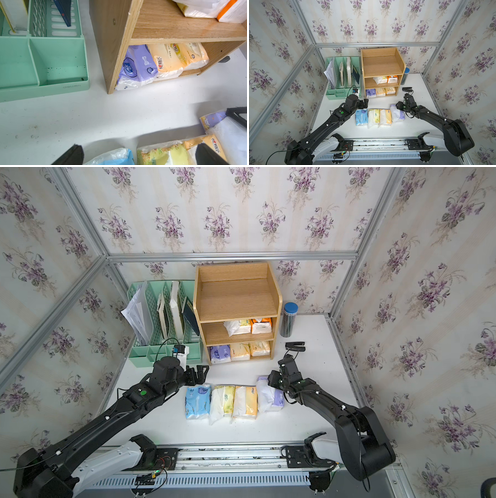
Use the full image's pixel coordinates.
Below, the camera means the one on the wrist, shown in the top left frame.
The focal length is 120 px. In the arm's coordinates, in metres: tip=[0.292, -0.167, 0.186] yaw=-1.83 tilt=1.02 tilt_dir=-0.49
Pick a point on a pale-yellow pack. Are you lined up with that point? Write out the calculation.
Pale-yellow pack: pixel (192, 55)
Going straight down, the gripper lands at: (113, 151)
Offset right in the picture ~ 0.188 m
Offset up in the picture ~ 0.220 m
Picture right, in the arm's axes = (cos(yaw), sin(yaw)) = (cos(-1.83), sin(-1.83)) = (-0.256, -0.967)
Picture up, in the arm's axes = (-sin(yaw), cos(yaw)) = (0.967, -0.256)
Move = offset right * picture right + offset up * picture up = 0.188 * (-0.256, -0.967) + 0.220 * (0.967, -0.256) = (0.165, -0.238) m
Goal = tip + move = (0.292, -0.167) + (0.165, -0.238) = (0.457, -0.405) m
Distance to move = sqrt(0.165**2 + (-0.238)**2) = 0.290 m
Lined up (within 0.02 m)? 0.290 >= 0.02, so no
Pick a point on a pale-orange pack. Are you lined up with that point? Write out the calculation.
Pale-orange pack: pixel (165, 63)
Going straight down, the gripper lands at: (113, 151)
Offset right in the picture ~ 0.103 m
Offset up in the picture ~ 0.180 m
Picture right, in the arm's axes = (cos(yaw), sin(yaw)) = (cos(-1.83), sin(-1.83)) = (-0.256, -0.967)
Picture up, in the arm's axes = (-sin(yaw), cos(yaw)) = (0.967, -0.256)
Move = offset right * picture right + offset up * picture up = 0.103 * (-0.256, -0.967) + 0.180 * (0.967, -0.256) = (0.148, -0.146) m
Goal = tip + move = (0.292, -0.167) + (0.148, -0.146) = (0.440, -0.313) m
Distance to move = sqrt(0.148**2 + (-0.146)**2) = 0.208 m
Lined up (within 0.02 m)? 0.208 >= 0.02, so no
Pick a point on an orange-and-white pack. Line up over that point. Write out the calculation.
Orange-and-white pack: pixel (245, 0)
Going straight down, the gripper lands at: (113, 151)
Offset right in the picture ~ 0.188 m
Offset up in the picture ~ 0.226 m
Picture right, in the arm's axes = (cos(yaw), sin(yaw)) = (cos(-1.83), sin(-1.83)) = (-0.256, -0.967)
Picture up, in the arm's axes = (-sin(yaw), cos(yaw)) = (0.967, -0.256)
Move = offset right * picture right + offset up * picture up = 0.188 * (-0.256, -0.967) + 0.226 * (0.967, -0.256) = (0.170, -0.240) m
Goal = tip + move = (0.292, -0.167) + (0.170, -0.240) = (0.462, -0.407) m
Distance to move = sqrt(0.170**2 + (-0.240)**2) = 0.294 m
Lined up before the move (within 0.02 m)? 0.294 >= 0.02, so no
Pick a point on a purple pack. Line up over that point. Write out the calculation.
Purple pack: pixel (138, 67)
Going straight down, the gripper lands at: (113, 151)
Offset right in the picture ~ 0.030 m
Offset up in the picture ~ 0.149 m
Picture right, in the arm's axes = (cos(yaw), sin(yaw)) = (cos(-1.83), sin(-1.83)) = (-0.256, -0.967)
Picture up, in the arm's axes = (-sin(yaw), cos(yaw)) = (0.967, -0.256)
Move = offset right * picture right + offset up * picture up = 0.030 * (-0.256, -0.967) + 0.149 * (0.967, -0.256) = (0.136, -0.067) m
Goal = tip + move = (0.292, -0.167) + (0.136, -0.067) = (0.428, -0.234) m
Distance to move = sqrt(0.136**2 + (-0.067)**2) = 0.152 m
Lined up before the move (within 0.02 m)? 0.152 >= 0.02, so no
